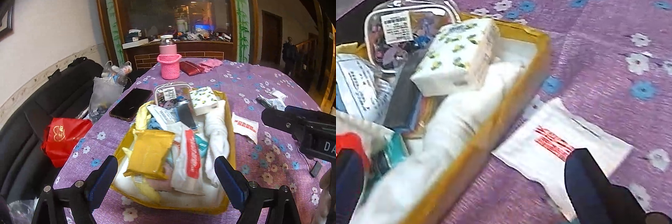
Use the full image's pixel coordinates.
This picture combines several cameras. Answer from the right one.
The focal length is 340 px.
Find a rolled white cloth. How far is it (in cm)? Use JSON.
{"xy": [466, 121], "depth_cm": 24.1}
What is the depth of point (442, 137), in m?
0.233
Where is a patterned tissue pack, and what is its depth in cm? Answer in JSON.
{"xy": [458, 61], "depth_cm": 25.3}
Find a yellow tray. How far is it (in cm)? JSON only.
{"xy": [529, 76], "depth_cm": 27.0}
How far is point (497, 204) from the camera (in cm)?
22.0
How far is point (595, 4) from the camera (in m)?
0.386
